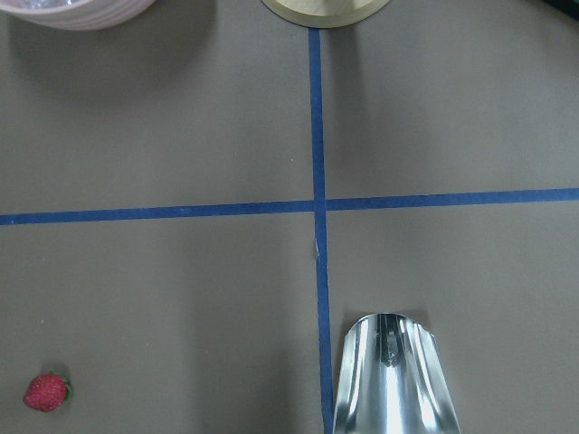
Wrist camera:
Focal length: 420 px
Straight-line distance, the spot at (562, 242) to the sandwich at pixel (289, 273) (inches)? I can't see the sandwich here.
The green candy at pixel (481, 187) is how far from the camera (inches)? I don't see a green candy.
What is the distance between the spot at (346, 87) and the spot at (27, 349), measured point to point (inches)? Best guess: 14.6 in.
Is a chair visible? no
